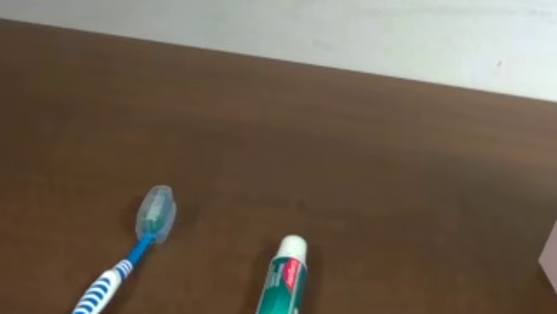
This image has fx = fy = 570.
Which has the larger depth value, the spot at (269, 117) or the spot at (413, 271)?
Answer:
the spot at (269, 117)
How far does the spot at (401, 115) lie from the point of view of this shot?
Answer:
54.0cm
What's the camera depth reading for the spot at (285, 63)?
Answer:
62.1cm
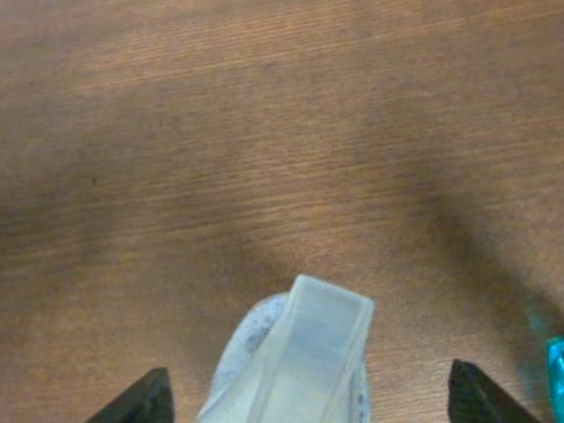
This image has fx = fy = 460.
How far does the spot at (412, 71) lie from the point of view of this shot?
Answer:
26.1cm
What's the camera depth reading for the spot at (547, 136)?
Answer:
24.4cm
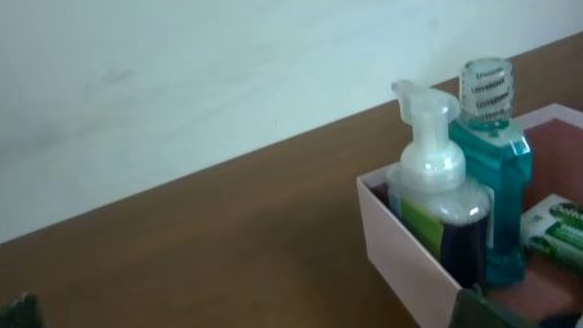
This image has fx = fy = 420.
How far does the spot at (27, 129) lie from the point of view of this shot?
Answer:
51.2cm
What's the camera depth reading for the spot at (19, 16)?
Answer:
45.7cm
